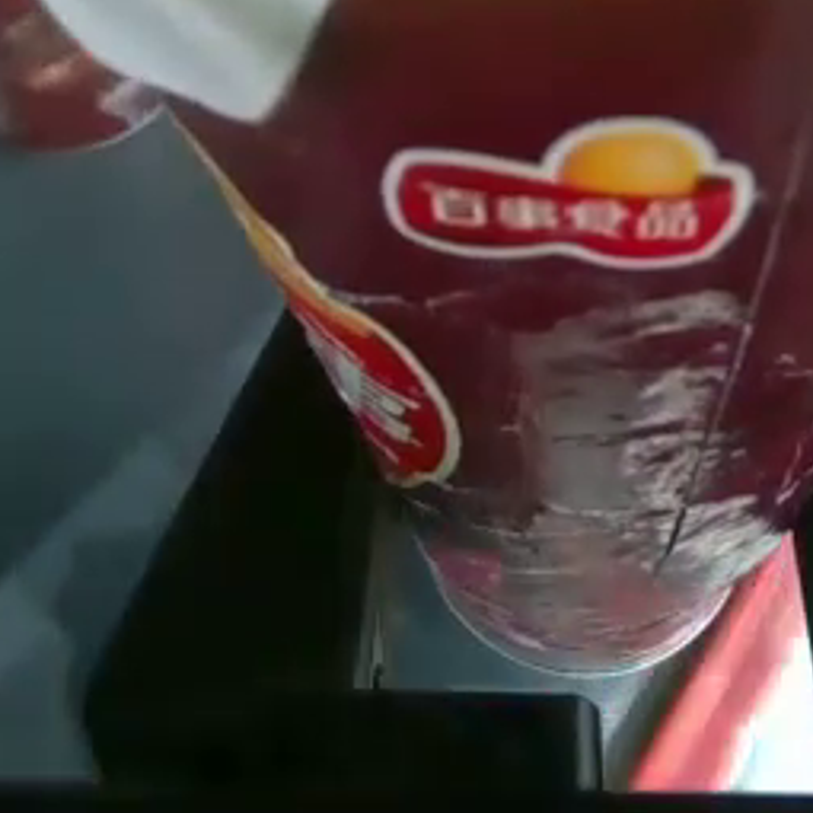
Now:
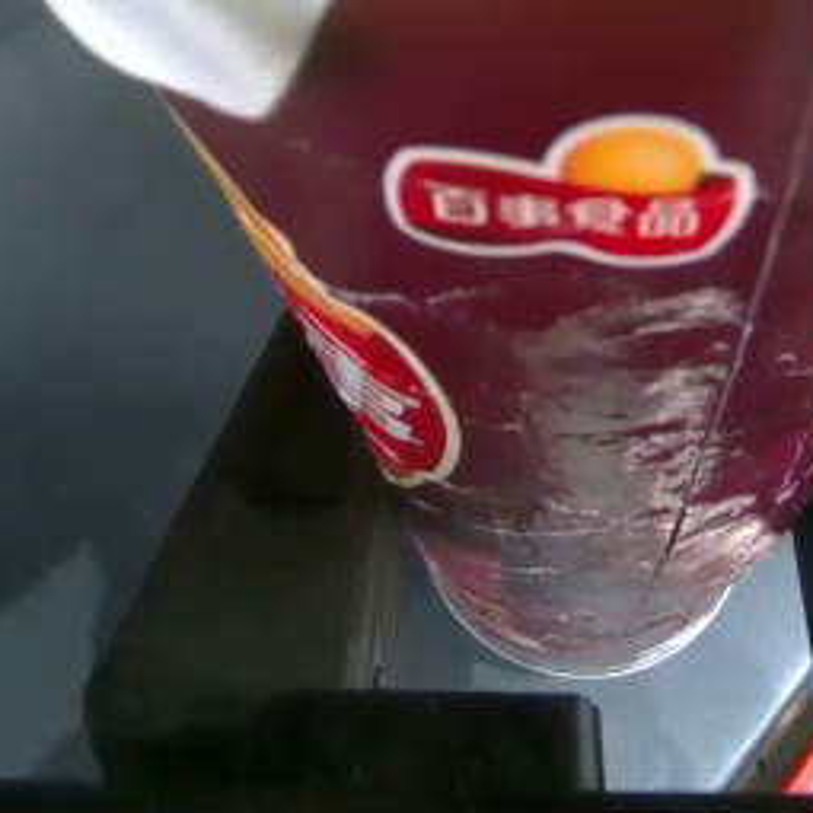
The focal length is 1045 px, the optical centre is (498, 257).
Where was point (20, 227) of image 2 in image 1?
out of view
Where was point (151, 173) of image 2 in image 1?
out of view
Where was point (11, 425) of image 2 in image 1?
out of view
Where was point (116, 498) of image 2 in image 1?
out of view
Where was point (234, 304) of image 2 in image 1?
out of view
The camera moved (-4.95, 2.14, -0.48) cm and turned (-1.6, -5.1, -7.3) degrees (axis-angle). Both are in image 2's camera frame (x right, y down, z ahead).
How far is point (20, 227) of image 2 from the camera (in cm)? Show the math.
In image 1: out of view, so can't triangulate
Depth ≈ 27.7 cm
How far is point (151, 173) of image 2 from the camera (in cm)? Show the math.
In image 1: out of view, so can't triangulate
Depth ≈ 28.9 cm
